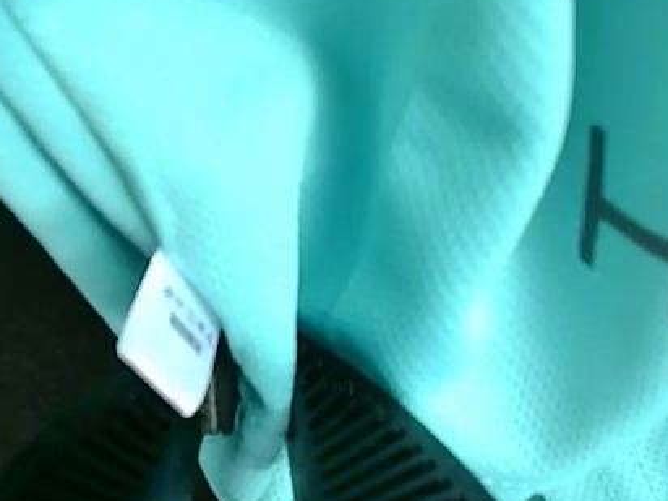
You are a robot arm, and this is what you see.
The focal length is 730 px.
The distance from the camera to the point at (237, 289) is 11.4 cm.
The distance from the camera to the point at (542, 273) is 12.1 cm.
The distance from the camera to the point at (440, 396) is 12.7 cm.
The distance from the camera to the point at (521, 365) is 12.7 cm.
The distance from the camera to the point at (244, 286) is 11.5 cm.
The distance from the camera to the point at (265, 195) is 11.4 cm.
